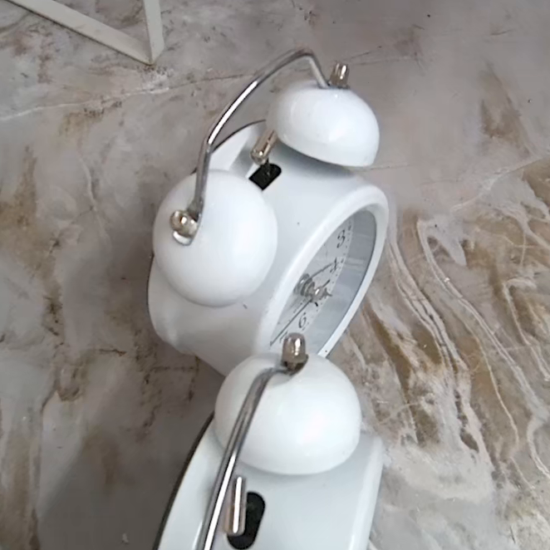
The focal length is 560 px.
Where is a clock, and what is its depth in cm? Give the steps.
Location: (271, 228)
Endpoints: (200, 357), (355, 94)
Size in the image = sqrt((355 - 200)**2 + (357 - 94)**2) = 305 px
Actual size ~ 9.0 cm
Depth = focal length * actual size / size in the image = 560 * 9.0 / 305 = 16.5 cm
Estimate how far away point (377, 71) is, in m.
0.32
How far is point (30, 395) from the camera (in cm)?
21.9
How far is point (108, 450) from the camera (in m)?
0.21
